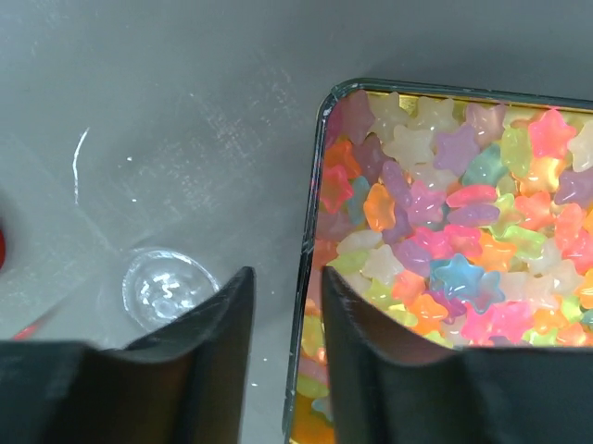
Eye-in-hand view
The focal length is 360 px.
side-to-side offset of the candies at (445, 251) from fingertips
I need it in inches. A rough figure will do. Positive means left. -3
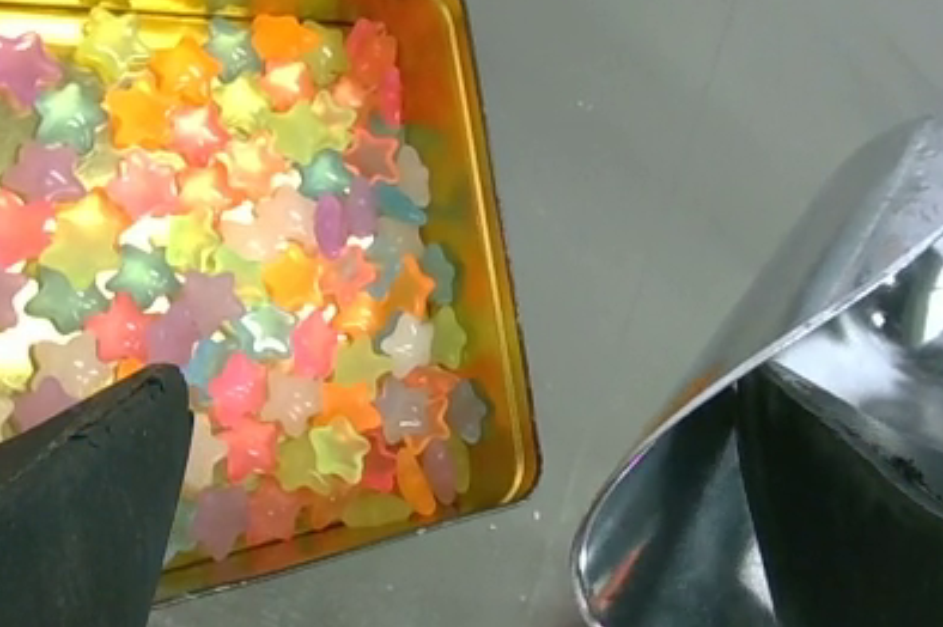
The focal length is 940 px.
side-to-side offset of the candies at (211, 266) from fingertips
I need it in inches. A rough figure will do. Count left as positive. +3
